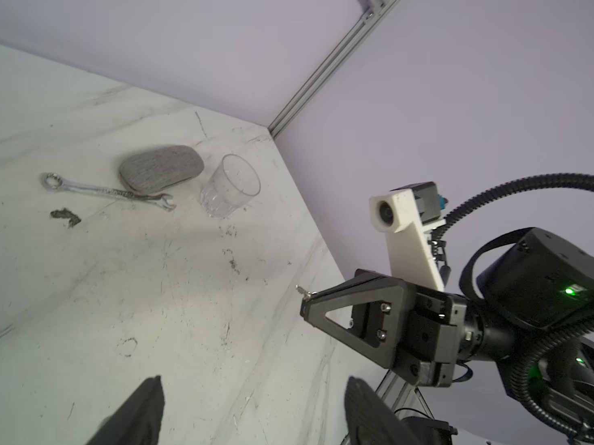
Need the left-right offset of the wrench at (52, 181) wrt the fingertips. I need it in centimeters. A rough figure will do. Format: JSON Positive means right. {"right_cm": -26}
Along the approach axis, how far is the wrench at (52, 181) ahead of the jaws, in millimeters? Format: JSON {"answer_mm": 283}
